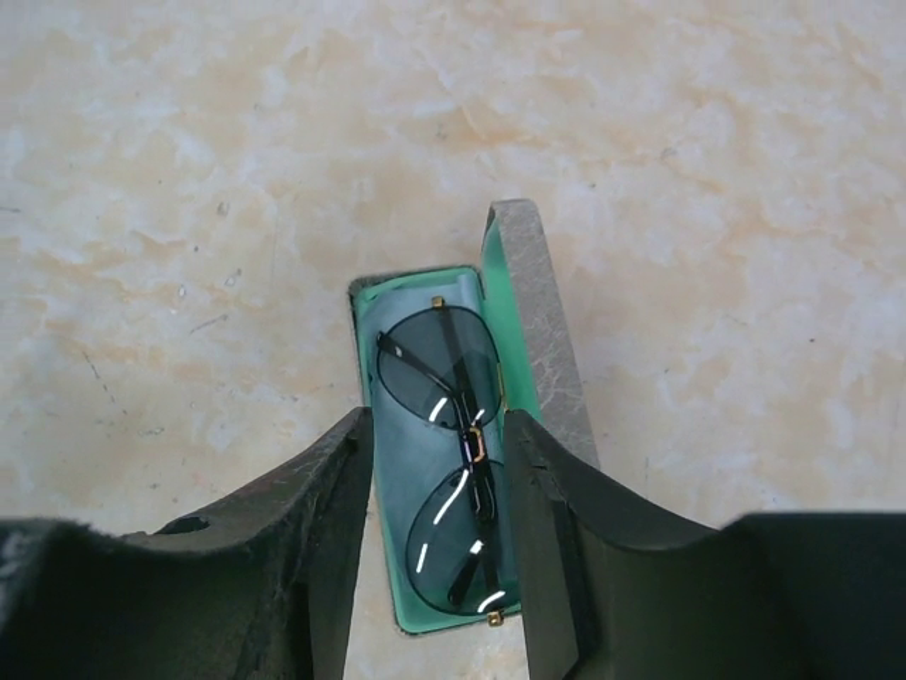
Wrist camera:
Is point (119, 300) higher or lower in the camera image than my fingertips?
higher
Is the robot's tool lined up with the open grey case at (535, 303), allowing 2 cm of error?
no
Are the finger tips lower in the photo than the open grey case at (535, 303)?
yes
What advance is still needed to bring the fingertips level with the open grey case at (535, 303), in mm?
57 mm
